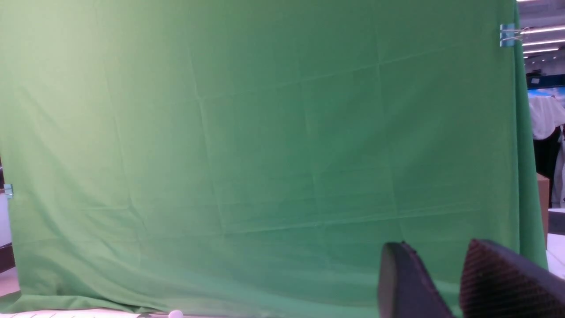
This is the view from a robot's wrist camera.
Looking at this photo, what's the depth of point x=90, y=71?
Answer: ~31 in
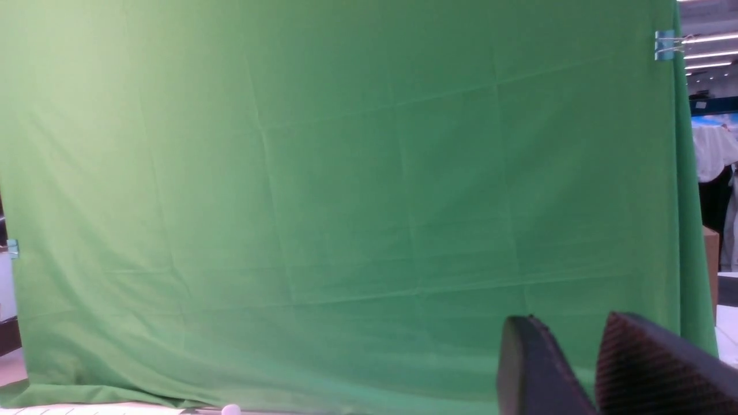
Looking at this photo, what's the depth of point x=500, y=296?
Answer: ~27 in
